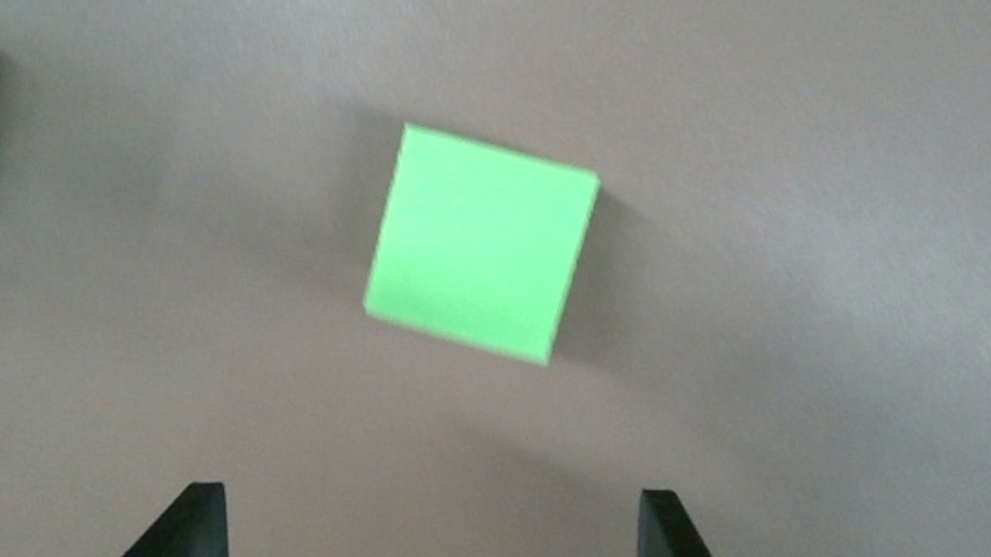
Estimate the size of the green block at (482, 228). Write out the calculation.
Actual size ≈ 6.1 cm
Endpoints: (453, 339), (504, 148)
Size in pixels = √((504 − 453)² + (339 − 148)²) = 198 px
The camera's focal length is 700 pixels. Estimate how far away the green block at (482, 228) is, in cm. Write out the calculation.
Depth = focal length × actual size / size in pixels = 700 × 6.1 / 198 = 21.6 cm
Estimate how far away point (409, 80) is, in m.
0.270
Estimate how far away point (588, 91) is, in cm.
26.6
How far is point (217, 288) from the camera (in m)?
0.287
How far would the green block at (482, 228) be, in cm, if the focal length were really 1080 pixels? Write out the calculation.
Depth = focal length × actual size / size in pixels = 1080 × 6.1 / 198 = 33.3 cm
